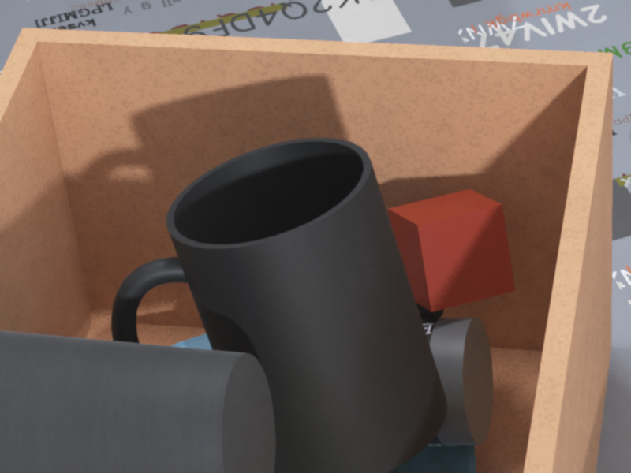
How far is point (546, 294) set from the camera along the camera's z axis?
1038mm

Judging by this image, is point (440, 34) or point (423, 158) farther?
point (440, 34)

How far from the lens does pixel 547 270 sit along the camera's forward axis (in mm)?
1029

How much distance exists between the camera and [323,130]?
39.34 inches

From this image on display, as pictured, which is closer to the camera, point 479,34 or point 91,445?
point 91,445

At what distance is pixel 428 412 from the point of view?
35.14 inches

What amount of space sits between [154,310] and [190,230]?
8.14 inches

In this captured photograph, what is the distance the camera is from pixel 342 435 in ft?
2.866

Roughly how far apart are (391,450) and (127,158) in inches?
8.76

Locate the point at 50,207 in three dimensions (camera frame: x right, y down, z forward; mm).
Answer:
(-120, -13, 1029)

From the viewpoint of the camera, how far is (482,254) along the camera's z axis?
3.137ft

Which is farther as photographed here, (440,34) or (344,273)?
(440,34)

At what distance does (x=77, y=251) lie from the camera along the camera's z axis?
1073mm

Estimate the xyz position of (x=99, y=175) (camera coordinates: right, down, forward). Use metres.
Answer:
(-0.099, -0.028, 1.041)

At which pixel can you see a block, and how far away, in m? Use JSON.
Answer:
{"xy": [453, 249], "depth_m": 0.952}

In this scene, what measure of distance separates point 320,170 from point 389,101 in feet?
0.294

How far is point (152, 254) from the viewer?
3.503 feet

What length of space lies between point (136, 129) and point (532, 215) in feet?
0.593
